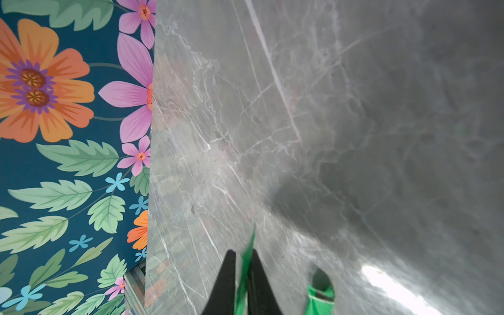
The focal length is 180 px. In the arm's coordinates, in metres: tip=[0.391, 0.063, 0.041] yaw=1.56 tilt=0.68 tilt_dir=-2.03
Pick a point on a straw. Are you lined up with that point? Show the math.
Straw: at (251, 239)
Where the gripper would land, going straight down: (266, 234)
Gap right in the image ≈ -0.012 m
Gap up in the image ≈ -0.008 m
Image right, in the arm's axes = (cos(yaw), sin(yaw)) = (cos(1.56), sin(1.56)) = (0.011, 1.000)
Image up, in the arm's axes = (-sin(yaw), cos(yaw)) = (-1.000, 0.011)
Move = gap right × image right + gap up × image up = -0.012 × (0.011, 1.000) + (-0.008) × (-1.000, 0.011) = (0.008, -0.012) m
New position = tip + move = (0.391, 0.063) + (0.008, -0.012) = (0.399, 0.051) m
Length of the move = √(0.008² + (-0.012)²) = 0.014 m
Lined up (within 0.02 m)? 0.014 < 0.02, so yes
